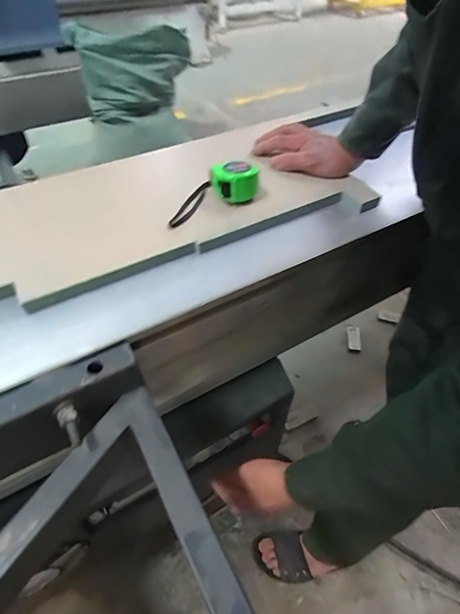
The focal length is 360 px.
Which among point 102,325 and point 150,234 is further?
point 150,234

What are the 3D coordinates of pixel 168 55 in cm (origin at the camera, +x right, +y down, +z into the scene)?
(-37.0, -150.8, 216.5)

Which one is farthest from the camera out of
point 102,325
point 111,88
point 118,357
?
point 111,88

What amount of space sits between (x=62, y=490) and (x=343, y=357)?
1186 mm

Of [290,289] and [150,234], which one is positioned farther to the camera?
[150,234]

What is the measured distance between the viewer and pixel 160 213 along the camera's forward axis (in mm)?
673

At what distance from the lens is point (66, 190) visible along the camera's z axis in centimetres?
56.3

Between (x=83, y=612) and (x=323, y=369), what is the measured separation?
3.211 feet

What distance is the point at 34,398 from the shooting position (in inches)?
13.36

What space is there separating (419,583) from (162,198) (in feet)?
3.575

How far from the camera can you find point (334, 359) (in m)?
1.350

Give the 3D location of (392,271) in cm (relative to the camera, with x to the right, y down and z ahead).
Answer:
(29.8, -6.5, 66.4)

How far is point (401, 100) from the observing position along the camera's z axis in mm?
488

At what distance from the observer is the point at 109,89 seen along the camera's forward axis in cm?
194.9

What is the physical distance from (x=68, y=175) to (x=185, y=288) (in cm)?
28.0

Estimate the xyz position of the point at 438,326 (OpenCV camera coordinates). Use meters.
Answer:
(0.342, 0.032, 0.591)

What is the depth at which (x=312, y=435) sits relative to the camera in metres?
1.167

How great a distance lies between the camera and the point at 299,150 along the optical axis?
1.907ft

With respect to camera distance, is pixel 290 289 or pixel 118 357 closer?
pixel 118 357

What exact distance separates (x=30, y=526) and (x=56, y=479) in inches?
1.54

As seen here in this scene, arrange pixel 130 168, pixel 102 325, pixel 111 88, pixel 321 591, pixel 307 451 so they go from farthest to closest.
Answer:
pixel 111 88
pixel 307 451
pixel 321 591
pixel 130 168
pixel 102 325

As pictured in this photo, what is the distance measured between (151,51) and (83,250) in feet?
6.604

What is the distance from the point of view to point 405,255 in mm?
641
